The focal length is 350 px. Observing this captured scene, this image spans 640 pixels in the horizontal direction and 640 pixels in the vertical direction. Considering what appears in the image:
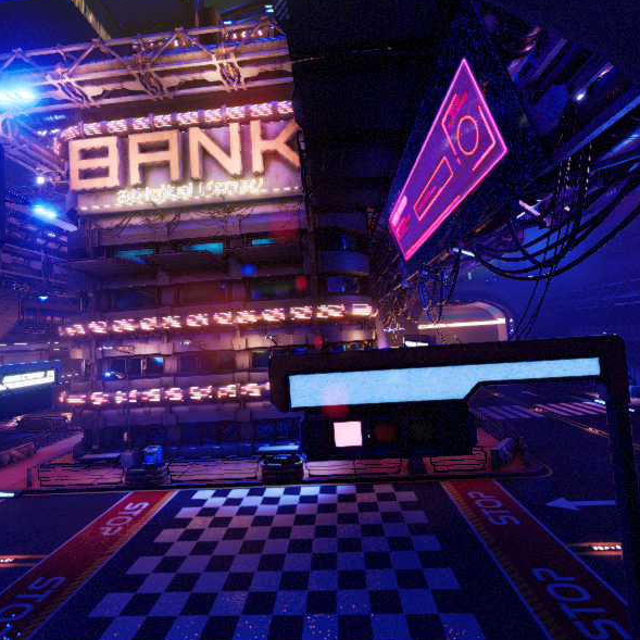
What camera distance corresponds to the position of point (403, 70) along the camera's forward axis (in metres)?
10.4

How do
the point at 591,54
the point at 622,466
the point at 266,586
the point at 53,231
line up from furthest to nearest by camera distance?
the point at 53,231, the point at 266,586, the point at 591,54, the point at 622,466

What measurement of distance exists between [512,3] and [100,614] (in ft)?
52.4

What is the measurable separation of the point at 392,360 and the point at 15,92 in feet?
28.5

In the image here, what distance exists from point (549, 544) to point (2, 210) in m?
20.0

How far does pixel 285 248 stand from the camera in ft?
65.2

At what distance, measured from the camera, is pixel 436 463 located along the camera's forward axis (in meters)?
19.7

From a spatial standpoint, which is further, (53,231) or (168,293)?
(53,231)

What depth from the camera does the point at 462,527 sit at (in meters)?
13.6

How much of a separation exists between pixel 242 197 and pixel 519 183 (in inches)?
696

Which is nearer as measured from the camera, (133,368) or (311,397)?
(311,397)

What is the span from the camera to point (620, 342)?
5.28m

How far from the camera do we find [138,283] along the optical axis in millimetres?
23517

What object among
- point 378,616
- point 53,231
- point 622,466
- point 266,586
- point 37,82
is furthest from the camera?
point 53,231

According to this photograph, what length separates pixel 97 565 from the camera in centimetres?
1240

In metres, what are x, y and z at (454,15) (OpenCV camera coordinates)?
(3.15, -7.16, 8.19)

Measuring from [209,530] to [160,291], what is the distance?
623 inches

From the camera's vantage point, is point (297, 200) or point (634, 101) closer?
point (634, 101)

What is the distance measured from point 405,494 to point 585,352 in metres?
13.7

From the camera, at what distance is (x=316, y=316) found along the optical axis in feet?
72.4

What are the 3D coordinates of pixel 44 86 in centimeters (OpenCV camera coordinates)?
(-1747, -1476, 2132)

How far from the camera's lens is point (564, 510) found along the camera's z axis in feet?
47.6

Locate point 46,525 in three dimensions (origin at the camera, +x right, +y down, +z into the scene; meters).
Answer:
(-12.39, 9.27, 15.46)
